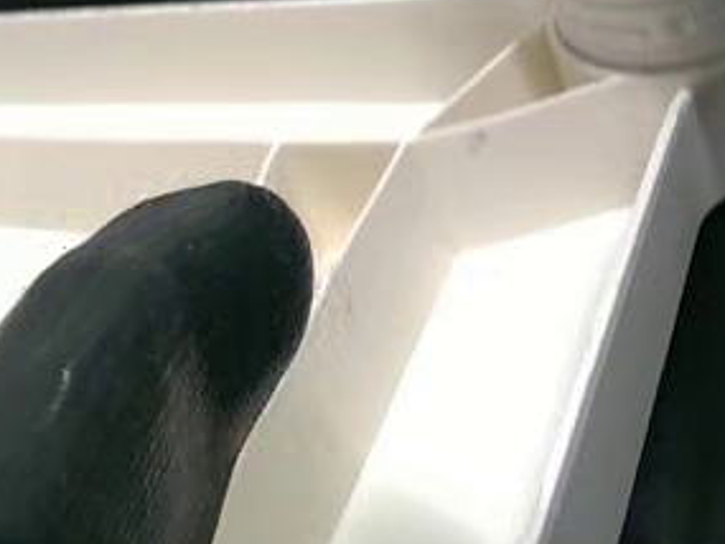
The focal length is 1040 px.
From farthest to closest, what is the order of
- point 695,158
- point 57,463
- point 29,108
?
point 29,108
point 695,158
point 57,463

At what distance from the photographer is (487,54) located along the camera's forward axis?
236mm

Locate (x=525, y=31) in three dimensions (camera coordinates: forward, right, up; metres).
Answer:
(0.222, 0.036, 0.053)

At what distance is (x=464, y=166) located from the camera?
0.666 ft

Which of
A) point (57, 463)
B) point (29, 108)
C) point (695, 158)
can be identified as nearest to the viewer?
point (57, 463)

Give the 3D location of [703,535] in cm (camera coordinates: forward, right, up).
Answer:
(16.7, 5.6, -4.3)

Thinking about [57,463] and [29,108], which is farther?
[29,108]

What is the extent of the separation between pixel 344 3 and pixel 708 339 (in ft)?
0.385

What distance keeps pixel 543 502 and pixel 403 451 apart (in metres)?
0.050

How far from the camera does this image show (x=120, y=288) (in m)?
0.076

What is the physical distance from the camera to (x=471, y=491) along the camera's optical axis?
0.180 m

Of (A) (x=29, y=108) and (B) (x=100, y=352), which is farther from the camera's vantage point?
(A) (x=29, y=108)

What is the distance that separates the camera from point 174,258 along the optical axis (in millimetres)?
81

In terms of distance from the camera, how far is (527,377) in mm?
191

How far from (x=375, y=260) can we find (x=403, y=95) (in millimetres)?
75

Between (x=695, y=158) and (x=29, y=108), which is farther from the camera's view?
(x=29, y=108)

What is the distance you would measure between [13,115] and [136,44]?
55 millimetres

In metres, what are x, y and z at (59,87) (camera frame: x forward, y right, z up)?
(0.305, -0.085, 0.053)

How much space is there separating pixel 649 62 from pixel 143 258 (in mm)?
137

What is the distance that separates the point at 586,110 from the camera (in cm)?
19.8

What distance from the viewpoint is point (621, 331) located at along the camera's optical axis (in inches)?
6.33

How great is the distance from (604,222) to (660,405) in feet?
0.135

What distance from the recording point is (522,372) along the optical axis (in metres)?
0.193
